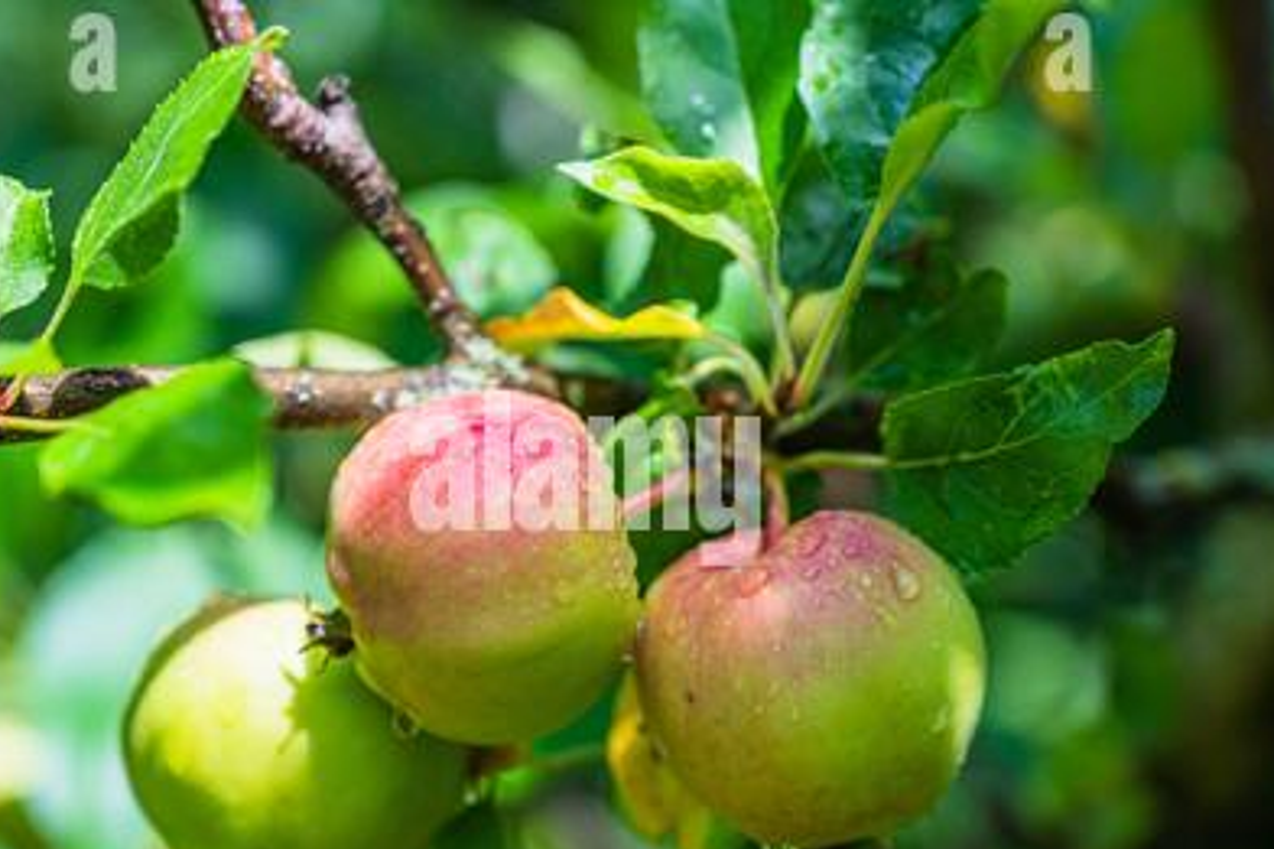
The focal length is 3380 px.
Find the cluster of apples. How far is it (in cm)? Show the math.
Location: (524, 658)
Edges: (128, 717), (979, 632)
Size in the image = sqrt((979 - 128)^2 + (717 - 632)^2) = 855 px
True size ≈ 14.0 cm
Distance = focal length * true size / size in the image = 3380 * 14.0 / 855 = 55.3 cm
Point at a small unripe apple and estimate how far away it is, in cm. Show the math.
Location: (482, 564)
Edges: (443, 398), (524, 740)
Size in the image = sqrt((524 - 443)^2 + (740 - 398)^2) = 351 px
True size ≈ 5.7 cm
Distance = focal length * true size / size in the image = 3380 * 5.7 / 351 = 54.9 cm
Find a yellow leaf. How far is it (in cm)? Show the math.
Location: (589, 323)
Edges: (489, 326), (700, 323)
Size in the image = sqrt((700 - 489)^2 + (326 - 323)^2) = 211 px
True size ≈ 3.7 cm
Distance = focal length * true size / size in the image = 3380 * 3.7 / 211 = 59.3 cm
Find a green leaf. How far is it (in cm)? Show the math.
Location: (1015, 447)
Edges: (898, 518), (1171, 356)
Size in the image = sqrt((1171 - 898)^2 + (518 - 356)^2) = 317 px
True size ≈ 5.3 cm
Distance = focal length * true size / size in the image = 3380 * 5.3 / 317 = 56.5 cm
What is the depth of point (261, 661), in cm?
59.3
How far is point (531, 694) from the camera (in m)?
0.551
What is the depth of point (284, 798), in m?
0.590
